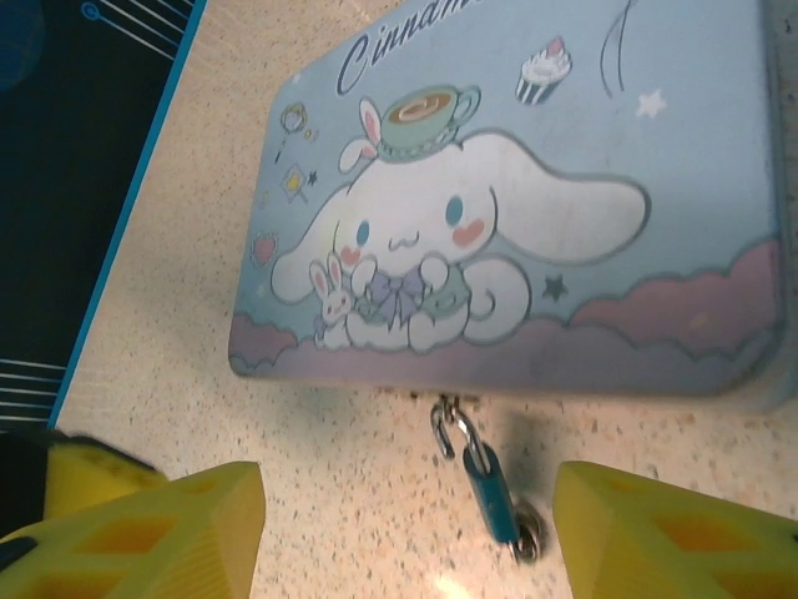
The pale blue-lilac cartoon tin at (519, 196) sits 69 millimeters from the gripper's fingertips.
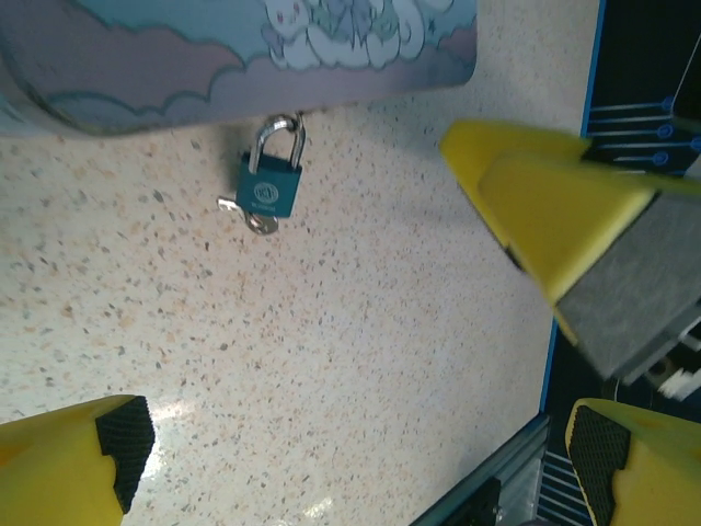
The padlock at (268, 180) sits 112 millimeters from the gripper's fingertips.
